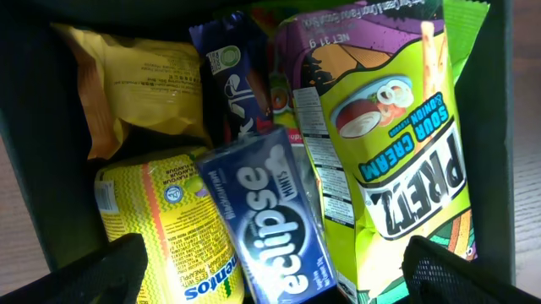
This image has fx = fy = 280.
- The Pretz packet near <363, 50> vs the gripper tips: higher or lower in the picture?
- higher
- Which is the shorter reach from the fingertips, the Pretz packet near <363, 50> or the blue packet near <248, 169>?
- the blue packet
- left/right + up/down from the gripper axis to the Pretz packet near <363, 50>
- right: 0.038 m, up: 0.061 m
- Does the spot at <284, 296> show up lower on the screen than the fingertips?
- yes
